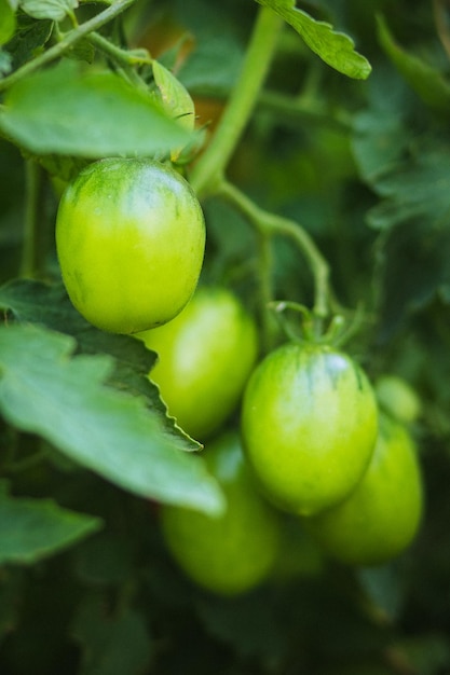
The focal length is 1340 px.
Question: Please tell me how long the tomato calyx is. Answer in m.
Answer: 0.033m

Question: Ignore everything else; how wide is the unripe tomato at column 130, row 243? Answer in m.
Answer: 0.050m

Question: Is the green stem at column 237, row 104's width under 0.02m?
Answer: yes

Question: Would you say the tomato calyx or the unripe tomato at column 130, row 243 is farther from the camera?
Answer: the tomato calyx

